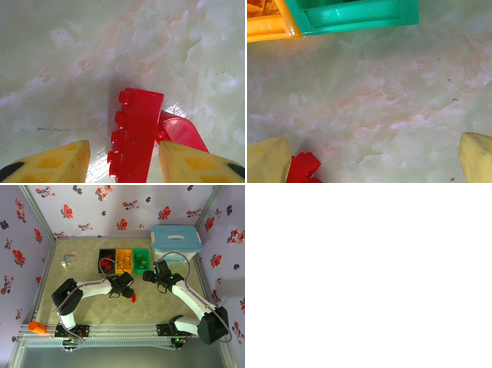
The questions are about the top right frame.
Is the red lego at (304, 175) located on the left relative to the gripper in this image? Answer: Yes
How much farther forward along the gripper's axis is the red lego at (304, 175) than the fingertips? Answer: 0.076 m
